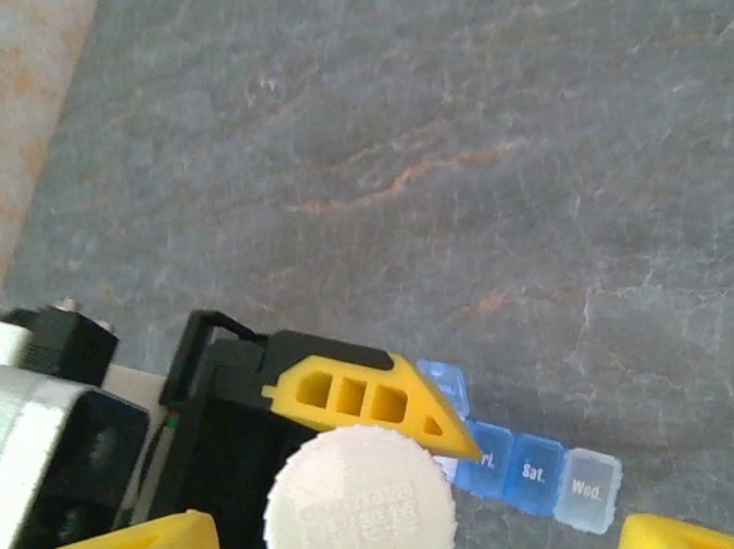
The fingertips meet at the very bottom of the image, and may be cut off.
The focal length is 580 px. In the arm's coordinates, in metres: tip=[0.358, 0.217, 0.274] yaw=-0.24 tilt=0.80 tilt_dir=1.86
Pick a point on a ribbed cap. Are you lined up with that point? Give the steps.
Ribbed cap: pixel (359, 525)
Spot straight below the gripper: (635, 475)
Gap right in the picture: about -0.025 m
Gap up in the picture: about -0.002 m
Picture right, in the arm's axes = (cos(yaw), sin(yaw)) = (cos(-0.24), sin(-0.24)) = (0.971, -0.238)
Picture up, in the arm's axes = (-sin(yaw), cos(yaw)) = (0.238, 0.971)
Move = gap right * picture right + gap up * picture up = -0.025 * (0.971, -0.238) + (-0.002) * (0.238, 0.971) = (-0.025, 0.004) m
Goal = tip + move = (0.358, 0.217) + (-0.025, 0.004) = (0.333, 0.221) m
Distance to move = sqrt((-0.025)^2 + 0.004^2) = 0.025 m
Lined up (within 0.02 m)? 0.025 >= 0.02, so no
